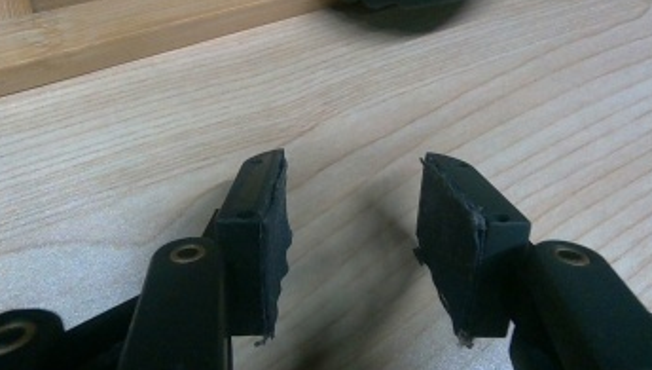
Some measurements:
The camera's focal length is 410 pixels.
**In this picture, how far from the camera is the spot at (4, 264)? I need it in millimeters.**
98 millimeters

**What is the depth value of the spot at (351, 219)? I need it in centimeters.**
11.4 centimeters

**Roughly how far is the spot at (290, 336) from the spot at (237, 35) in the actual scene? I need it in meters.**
0.102 meters

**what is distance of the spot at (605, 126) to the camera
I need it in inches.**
5.6 inches

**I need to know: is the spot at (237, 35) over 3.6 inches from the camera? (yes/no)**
yes

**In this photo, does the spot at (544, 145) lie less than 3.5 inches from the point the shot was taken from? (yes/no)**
no

